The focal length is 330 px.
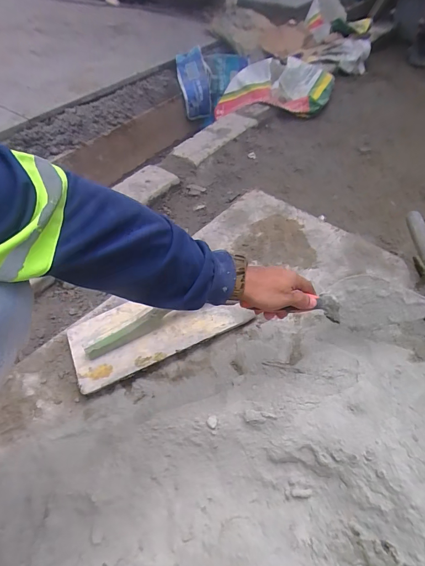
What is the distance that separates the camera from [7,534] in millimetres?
437

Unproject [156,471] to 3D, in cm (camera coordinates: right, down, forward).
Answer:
(-7.6, 25.7, 45.4)

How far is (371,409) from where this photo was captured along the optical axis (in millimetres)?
480

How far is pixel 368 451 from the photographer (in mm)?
427

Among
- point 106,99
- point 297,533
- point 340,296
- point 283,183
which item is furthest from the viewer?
point 106,99

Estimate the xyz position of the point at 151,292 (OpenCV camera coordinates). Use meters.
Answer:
(-0.067, 0.011, 0.369)

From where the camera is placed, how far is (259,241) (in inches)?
30.76

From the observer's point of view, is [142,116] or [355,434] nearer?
[355,434]

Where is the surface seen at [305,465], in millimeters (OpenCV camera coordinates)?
(128, 251, 459)

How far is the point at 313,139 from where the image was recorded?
1.094m

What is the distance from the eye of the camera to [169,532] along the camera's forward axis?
0.420m

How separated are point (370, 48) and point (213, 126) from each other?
986 mm

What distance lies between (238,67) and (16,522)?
62.42 inches

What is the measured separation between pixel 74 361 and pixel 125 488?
234mm

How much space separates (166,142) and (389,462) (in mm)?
1224

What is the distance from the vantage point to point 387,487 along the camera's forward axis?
408 millimetres

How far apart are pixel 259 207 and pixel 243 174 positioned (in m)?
0.196

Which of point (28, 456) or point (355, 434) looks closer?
point (355, 434)

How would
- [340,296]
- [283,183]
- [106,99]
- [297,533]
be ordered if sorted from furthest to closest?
[106,99] → [283,183] → [340,296] → [297,533]

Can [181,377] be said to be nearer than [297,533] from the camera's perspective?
No

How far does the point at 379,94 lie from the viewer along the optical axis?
1.362 meters

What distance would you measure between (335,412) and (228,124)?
3.049 feet

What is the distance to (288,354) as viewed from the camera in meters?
0.586
